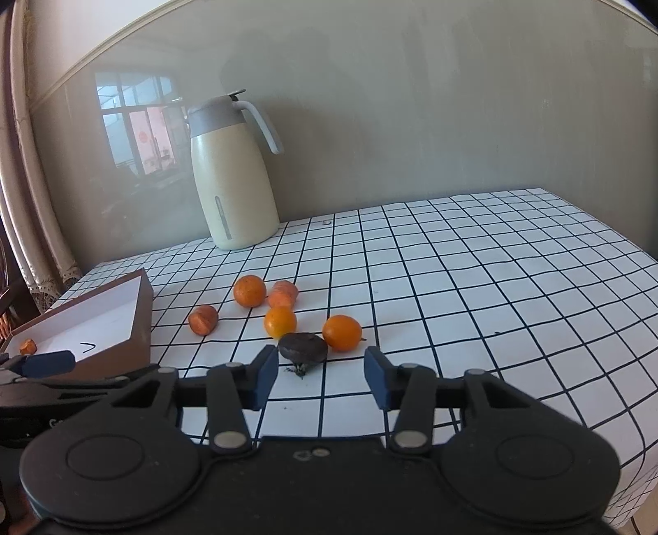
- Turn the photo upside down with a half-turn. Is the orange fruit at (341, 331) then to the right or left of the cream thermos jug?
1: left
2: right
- 1
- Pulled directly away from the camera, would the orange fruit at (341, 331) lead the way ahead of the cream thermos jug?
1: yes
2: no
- 2
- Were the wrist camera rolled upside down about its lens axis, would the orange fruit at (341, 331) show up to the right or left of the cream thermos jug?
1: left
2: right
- 1
